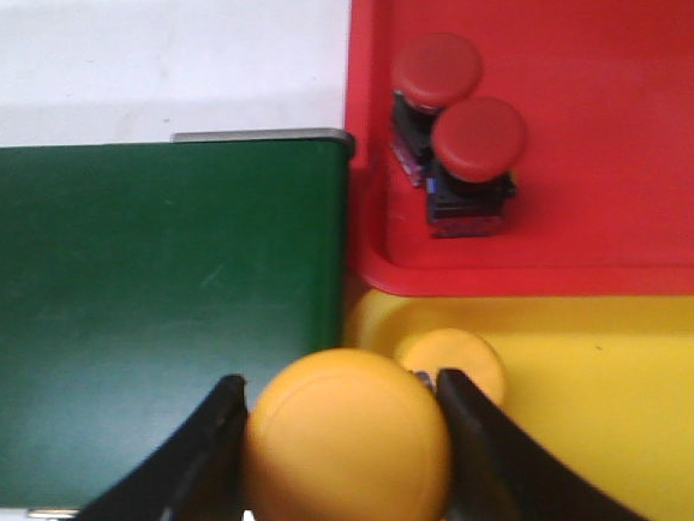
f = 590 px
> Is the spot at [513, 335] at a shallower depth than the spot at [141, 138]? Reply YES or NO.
YES
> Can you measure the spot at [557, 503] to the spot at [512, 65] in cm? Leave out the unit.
31.7
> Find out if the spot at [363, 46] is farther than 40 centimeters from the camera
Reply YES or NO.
NO
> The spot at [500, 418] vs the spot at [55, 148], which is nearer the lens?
spot at [500, 418]
